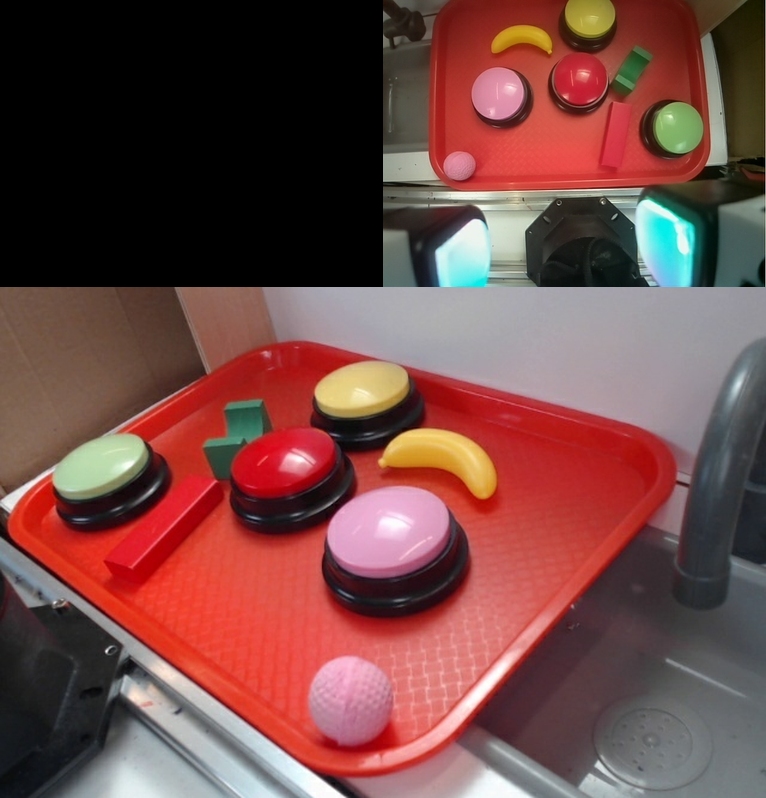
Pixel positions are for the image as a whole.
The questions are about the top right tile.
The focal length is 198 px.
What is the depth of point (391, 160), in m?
0.304
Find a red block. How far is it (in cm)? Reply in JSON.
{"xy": [615, 133], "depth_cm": 29.0}
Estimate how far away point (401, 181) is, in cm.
29.9
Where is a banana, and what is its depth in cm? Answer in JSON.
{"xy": [522, 39], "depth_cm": 29.1}
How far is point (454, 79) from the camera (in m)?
0.306
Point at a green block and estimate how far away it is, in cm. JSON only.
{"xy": [631, 71], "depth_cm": 29.8}
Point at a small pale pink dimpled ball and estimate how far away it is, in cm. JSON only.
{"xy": [459, 165], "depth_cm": 24.9}
